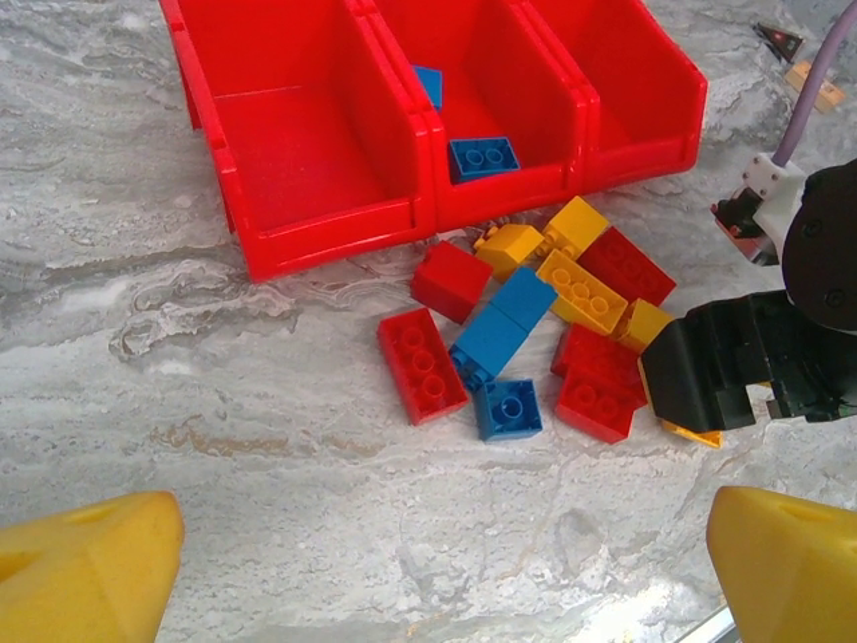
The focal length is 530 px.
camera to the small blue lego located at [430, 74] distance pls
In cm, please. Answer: 39.5 cm
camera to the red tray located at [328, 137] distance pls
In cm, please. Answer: 38.9 cm
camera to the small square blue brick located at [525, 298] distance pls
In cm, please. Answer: 33.4 cm
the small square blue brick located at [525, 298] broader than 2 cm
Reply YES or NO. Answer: YES
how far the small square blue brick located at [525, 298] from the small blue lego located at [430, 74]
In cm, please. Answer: 19.2 cm
